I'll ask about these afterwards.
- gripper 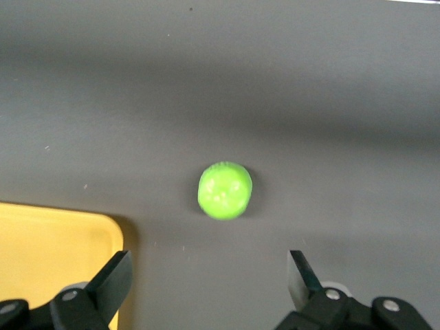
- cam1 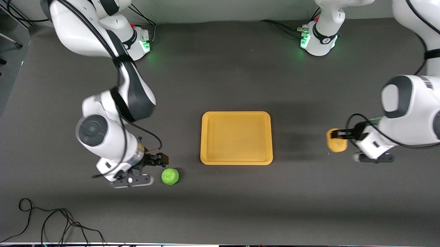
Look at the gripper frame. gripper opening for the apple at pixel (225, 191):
0.065 metres.
